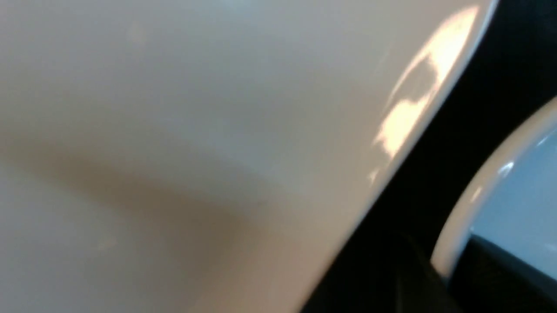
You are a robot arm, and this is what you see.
Question: What's the camera depth reading for the plate at [174, 130], in mm? Leave out the unit.
Answer: 103

Question: If you measured straight from the dish at [522, 195] to the plate at [174, 130] with a ruler, what would you get, in mm? Leave out the unit.
Answer: 98

Question: Can you measure the spot at [145, 270] to the spot at [498, 229], in mm? Leave out the unit.
Answer: 100

Question: From the camera, how far is the spot at [498, 229], in mm? Leave out the unit.
Answer: 113

